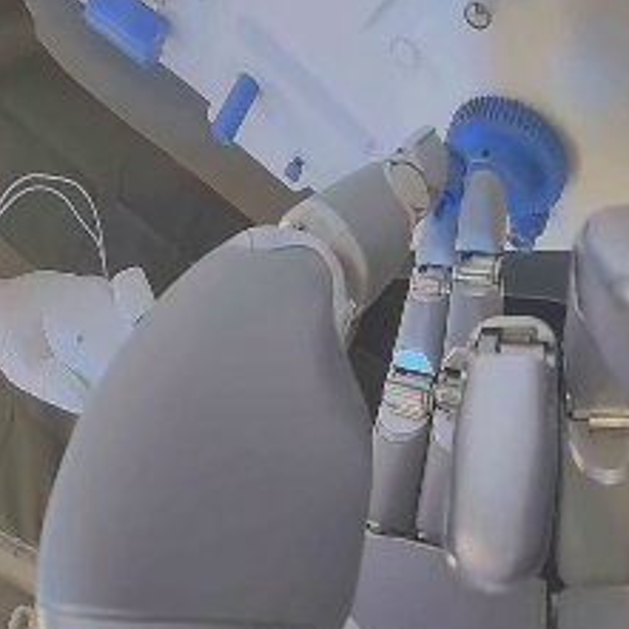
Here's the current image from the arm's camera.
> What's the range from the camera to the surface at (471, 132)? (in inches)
5.8
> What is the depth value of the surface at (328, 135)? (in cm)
25.1
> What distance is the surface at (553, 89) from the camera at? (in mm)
122
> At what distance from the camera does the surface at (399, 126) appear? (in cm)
20.0
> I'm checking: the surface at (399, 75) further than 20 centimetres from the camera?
No
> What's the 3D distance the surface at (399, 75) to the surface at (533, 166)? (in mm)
72
